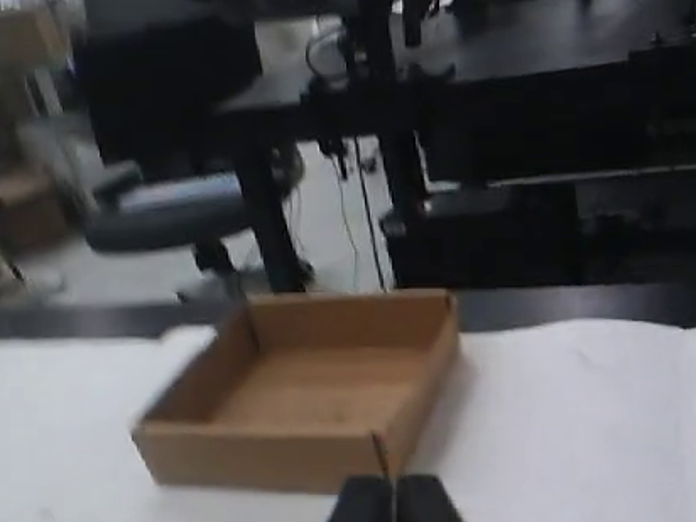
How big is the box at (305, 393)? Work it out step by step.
Real span ≈ 13.8 cm
Edge pixels: (160, 398), (436, 389)
Span in the image = sqrt((436 - 160)^2 + (398 - 389)^2) = 276 px
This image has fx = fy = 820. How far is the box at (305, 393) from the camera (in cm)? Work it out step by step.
Depth = focal length * real span / span in the image = 820 * 13.8 / 276 = 41.0 cm
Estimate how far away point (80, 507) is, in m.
0.37
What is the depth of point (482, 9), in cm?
118.2
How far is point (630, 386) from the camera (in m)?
0.41
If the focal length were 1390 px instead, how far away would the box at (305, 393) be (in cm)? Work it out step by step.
Depth = focal length * real span / span in the image = 1390 * 13.8 / 276 = 69.5 cm
